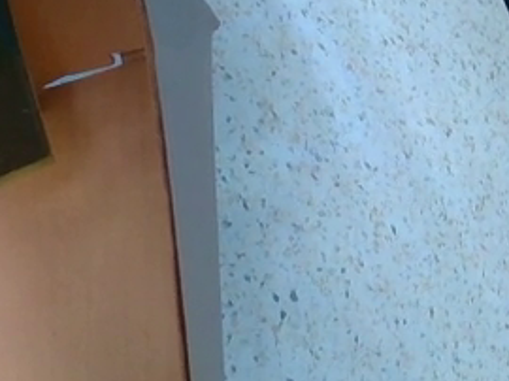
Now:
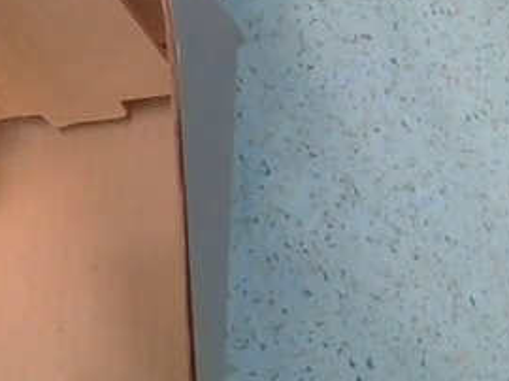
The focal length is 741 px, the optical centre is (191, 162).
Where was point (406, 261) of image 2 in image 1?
[327, 189]
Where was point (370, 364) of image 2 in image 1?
[294, 297]
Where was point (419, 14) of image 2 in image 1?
out of view
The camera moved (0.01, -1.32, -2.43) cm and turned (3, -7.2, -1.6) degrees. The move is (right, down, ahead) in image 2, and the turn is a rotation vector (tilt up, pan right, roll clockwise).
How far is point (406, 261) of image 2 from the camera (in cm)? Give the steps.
In image 1: (327, 189)
Lens distortion: small
Without the rotation = (327, 189) rotated by (-3, 7.2, 1.6) degrees = (425, 235)
Disparity in y = 235 - 261 = -26 px
Pixels from centre = 235 - 162 = 73 px
Depth = (focal length * move down - pixels from centre * move ahead) / disparity = (741 * (-1.32) - 73 * (-2.43)) / (-26) = (-978.12 - (-177.39)) / (-26) = -800.73 / (-26) = 30.8 cm
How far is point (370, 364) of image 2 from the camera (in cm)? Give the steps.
In image 1: (294, 297)
Lens distortion: small
Without the rotation = (294, 297) rotated by (-3, 7.2, 1.6) degrees = (388, 346)
Disparity in x = 388 - 370 = 18 px
Pixels from centre = 388 - 191 = 197 px
Depth = (focal length * move right - pixels from centre * move ahead) / disparity = (741 * 0.01 - 197 * (-2.43)) / 18 = (7.41 - (-478.71)) / 18 = 486.12 / 18 = 27.0 cm
